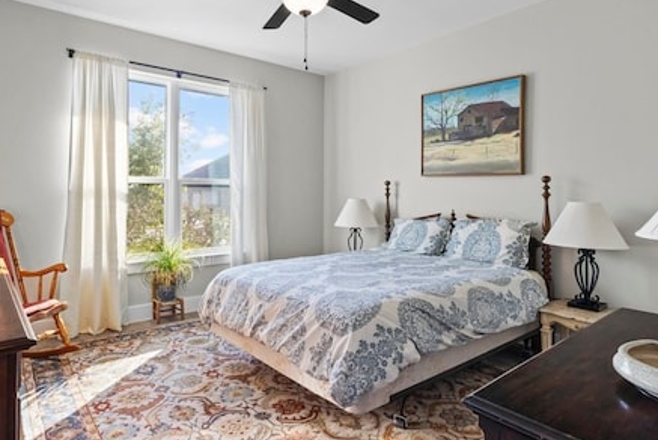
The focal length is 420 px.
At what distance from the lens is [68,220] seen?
3301 mm

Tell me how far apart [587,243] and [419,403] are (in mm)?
1468

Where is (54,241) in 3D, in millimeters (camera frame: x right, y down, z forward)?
(-2254, 175, 3303)

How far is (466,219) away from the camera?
12.8ft

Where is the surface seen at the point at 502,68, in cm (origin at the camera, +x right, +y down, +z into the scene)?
(146, -130, 360)

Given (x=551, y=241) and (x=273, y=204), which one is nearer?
(x=551, y=241)

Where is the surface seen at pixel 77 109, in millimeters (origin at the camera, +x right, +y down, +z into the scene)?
(-2097, -922, 3290)

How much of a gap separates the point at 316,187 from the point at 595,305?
10.2 feet

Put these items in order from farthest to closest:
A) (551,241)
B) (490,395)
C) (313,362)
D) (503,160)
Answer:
(503,160)
(551,241)
(313,362)
(490,395)

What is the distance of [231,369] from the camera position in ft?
9.59

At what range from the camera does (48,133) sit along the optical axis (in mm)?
3218

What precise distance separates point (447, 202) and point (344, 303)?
7.01 ft

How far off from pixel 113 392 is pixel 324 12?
3124mm

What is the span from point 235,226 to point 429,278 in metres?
2.32

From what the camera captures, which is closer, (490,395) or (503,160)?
(490,395)

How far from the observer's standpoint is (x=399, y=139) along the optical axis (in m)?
4.43

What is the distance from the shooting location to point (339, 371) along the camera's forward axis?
2.09m

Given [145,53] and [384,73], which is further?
[384,73]

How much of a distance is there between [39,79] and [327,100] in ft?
10.2

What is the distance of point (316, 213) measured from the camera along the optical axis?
5254mm

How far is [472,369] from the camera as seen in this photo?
123 inches

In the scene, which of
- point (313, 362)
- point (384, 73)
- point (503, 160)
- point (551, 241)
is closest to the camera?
point (313, 362)

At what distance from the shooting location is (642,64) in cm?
292
